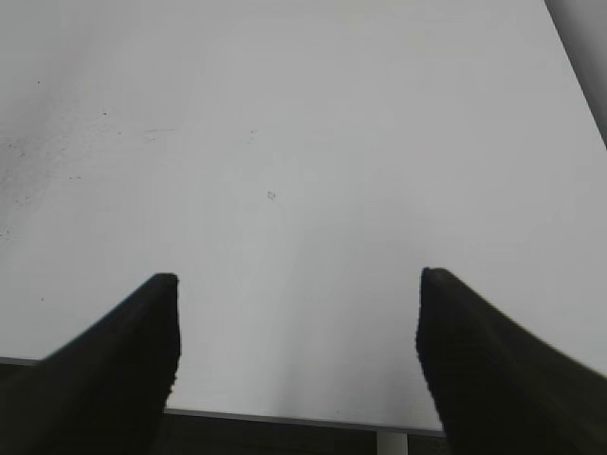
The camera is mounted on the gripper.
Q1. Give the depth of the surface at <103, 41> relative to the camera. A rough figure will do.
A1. 22 in.

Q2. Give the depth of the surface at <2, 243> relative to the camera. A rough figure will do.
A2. 15 in.

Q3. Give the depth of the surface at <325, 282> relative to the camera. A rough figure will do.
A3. 15 in.

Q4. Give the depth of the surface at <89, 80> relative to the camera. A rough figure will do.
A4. 20 in.

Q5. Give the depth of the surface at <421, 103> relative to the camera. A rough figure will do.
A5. 19 in.

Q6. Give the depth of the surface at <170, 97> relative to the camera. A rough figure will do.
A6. 20 in.

